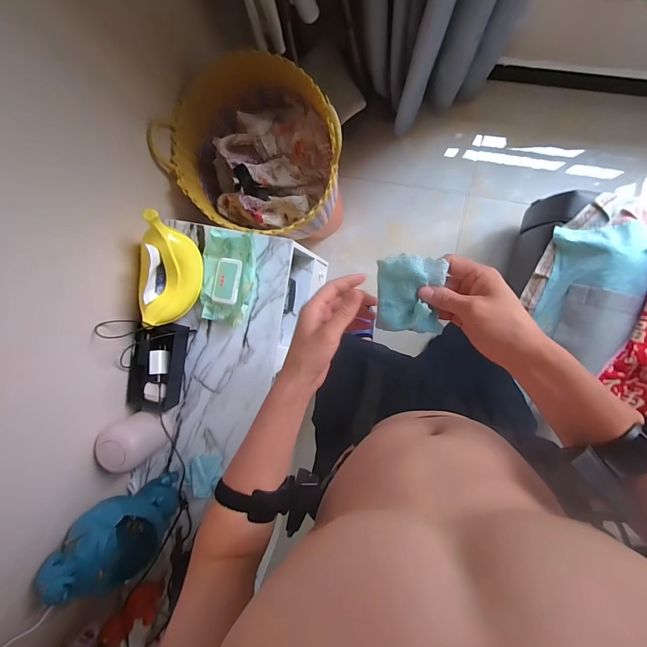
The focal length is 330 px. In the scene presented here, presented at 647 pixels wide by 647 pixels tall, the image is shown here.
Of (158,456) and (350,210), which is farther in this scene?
(350,210)

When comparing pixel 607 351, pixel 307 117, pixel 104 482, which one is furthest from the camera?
pixel 607 351

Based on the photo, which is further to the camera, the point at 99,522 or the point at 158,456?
the point at 158,456

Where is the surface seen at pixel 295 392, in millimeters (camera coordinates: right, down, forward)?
(-33, 79, 383)

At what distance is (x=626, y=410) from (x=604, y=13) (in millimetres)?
1633

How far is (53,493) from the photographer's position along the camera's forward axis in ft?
1.961

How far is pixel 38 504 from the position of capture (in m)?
0.571

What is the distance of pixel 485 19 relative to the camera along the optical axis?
34.38 inches

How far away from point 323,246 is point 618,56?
4.417 feet

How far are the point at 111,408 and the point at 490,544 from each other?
741mm

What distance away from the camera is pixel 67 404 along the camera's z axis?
23.62 inches

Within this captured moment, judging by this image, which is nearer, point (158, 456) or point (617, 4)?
point (158, 456)

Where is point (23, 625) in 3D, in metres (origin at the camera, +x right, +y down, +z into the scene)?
(-0.515, 0.517, 0.573)

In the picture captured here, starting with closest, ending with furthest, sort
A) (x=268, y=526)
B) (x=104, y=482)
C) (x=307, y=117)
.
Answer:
1. (x=268, y=526)
2. (x=104, y=482)
3. (x=307, y=117)

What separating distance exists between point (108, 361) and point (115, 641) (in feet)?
2.138

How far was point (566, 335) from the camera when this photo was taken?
95.5 centimetres

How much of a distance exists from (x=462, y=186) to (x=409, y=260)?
1.248 meters

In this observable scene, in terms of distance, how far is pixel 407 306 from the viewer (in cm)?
38.5

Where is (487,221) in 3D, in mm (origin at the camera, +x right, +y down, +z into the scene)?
(692, -429, 1406)

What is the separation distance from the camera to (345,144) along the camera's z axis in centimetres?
136.1

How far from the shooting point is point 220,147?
78.3 cm

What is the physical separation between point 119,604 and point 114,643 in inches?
2.74

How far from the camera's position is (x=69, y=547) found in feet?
2.035
